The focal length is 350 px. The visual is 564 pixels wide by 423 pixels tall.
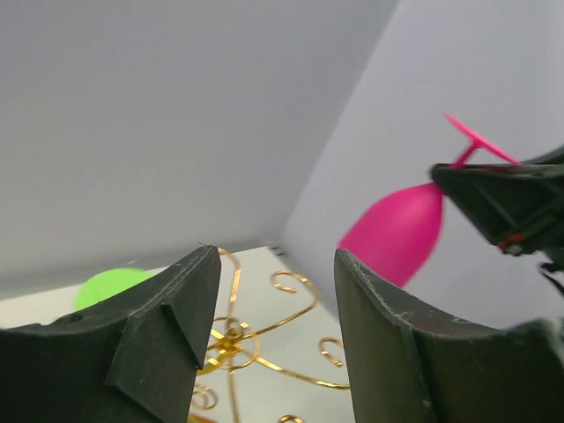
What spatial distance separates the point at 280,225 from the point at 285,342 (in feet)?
1.353

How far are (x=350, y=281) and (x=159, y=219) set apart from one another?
72.2 centimetres

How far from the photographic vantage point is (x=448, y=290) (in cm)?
79.1

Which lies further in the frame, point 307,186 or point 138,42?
point 307,186

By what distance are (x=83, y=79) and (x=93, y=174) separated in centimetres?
16.9

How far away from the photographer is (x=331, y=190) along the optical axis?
98.5cm

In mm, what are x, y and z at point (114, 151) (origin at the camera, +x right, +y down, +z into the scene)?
(-299, -111, 596)

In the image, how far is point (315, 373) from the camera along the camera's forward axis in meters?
0.727

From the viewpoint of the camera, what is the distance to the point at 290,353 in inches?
29.29

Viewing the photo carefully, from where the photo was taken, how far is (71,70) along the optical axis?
0.478 m

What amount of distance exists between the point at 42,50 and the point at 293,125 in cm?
51.7

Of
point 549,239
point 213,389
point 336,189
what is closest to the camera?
point 549,239

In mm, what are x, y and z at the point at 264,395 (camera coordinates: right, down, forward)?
(-39, 337, 641)

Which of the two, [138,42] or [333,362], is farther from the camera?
[333,362]

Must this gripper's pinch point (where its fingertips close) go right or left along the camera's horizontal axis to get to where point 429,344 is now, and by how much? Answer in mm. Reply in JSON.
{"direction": "right", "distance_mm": 26}

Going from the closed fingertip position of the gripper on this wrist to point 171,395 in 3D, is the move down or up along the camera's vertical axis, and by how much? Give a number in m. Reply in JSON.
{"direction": "down", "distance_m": 0.033}

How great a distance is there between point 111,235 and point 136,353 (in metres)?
0.720

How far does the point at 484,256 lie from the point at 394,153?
1.018 ft

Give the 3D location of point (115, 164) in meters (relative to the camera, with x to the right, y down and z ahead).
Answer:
(-0.305, -0.090, 0.614)

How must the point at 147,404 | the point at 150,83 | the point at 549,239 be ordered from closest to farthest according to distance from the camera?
the point at 147,404
the point at 549,239
the point at 150,83

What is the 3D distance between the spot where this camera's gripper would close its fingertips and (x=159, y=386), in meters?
0.075

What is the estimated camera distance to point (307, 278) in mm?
1047

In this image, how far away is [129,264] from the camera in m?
0.786

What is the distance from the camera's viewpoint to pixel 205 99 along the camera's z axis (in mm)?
643

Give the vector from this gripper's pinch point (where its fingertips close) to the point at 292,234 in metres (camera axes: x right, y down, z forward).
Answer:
(0.025, 0.047, 0.949)

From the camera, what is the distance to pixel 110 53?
1.620 ft

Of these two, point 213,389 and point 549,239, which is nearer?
point 549,239
